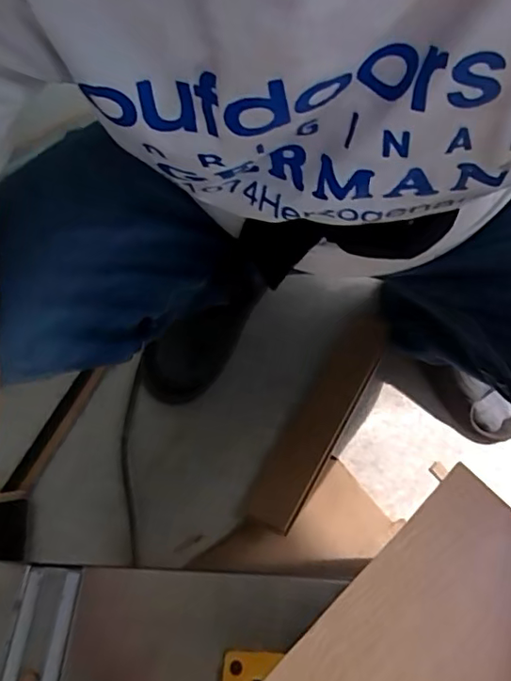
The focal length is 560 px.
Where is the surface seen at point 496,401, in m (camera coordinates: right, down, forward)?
(0.308, 0.077, 0.706)

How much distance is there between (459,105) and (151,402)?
59.5 cm

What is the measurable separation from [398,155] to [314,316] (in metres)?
0.508

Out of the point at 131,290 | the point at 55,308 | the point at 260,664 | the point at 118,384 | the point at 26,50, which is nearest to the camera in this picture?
the point at 26,50

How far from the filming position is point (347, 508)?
2.242 feet

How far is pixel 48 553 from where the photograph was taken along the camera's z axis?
0.667 metres

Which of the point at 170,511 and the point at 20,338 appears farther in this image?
the point at 170,511

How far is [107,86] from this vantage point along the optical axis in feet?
0.847

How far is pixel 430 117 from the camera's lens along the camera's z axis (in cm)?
25.5

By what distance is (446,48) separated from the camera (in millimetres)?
225

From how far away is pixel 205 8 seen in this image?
21.2cm

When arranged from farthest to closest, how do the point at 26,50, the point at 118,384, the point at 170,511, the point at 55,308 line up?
the point at 118,384, the point at 170,511, the point at 55,308, the point at 26,50

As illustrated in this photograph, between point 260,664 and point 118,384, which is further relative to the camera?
point 118,384

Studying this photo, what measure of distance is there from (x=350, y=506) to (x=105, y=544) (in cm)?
29.4

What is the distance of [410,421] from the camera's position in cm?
72.7

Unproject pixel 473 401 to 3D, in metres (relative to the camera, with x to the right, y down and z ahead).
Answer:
(0.275, 0.076, 0.696)

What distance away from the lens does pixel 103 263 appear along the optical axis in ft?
1.401

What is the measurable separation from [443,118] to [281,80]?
8.1 centimetres

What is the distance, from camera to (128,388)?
0.782m

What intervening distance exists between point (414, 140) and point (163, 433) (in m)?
0.553

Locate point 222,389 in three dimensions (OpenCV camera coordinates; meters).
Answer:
(-0.044, 0.066, 0.767)

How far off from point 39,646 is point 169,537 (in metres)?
0.299

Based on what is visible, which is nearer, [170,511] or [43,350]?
[43,350]
